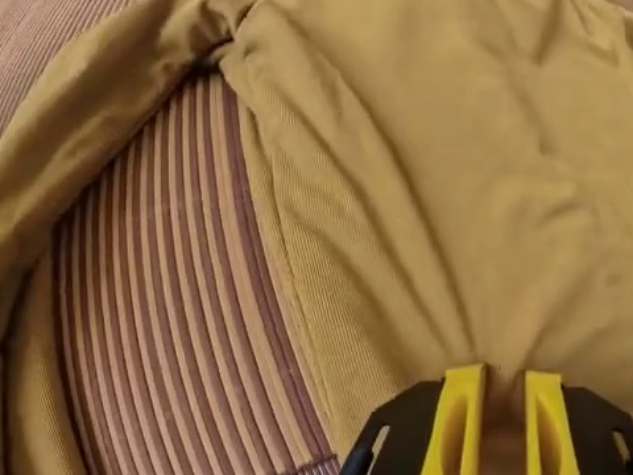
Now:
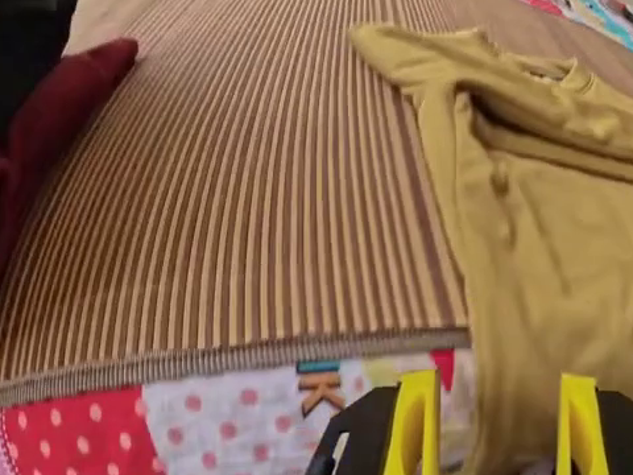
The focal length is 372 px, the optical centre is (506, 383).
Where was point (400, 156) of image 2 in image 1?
[218, 171]
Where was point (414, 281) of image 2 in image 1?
[255, 392]
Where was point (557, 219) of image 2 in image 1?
[461, 213]
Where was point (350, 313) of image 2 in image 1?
[187, 469]
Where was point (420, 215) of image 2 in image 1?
[249, 271]
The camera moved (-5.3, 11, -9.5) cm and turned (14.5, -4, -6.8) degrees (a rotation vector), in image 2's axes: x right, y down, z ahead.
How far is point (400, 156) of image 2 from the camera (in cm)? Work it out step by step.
In image 1: (218, 171)
Lens distortion: too large to triangulate
Estimated depth ≈ 30.8 cm
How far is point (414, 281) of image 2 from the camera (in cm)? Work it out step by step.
In image 1: (255, 392)
Lens distortion: too large to triangulate
Estimated depth ≈ 27.0 cm
